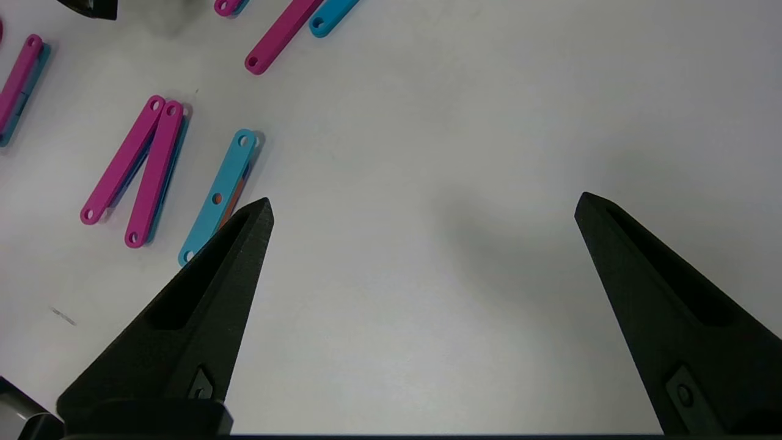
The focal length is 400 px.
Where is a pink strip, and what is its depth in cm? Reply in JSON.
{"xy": [164, 142], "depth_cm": 33.3}
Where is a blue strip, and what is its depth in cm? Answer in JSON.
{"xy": [234, 165], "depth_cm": 31.0}
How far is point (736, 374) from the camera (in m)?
0.068
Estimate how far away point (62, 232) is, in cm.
36.5
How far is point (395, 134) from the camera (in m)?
0.292
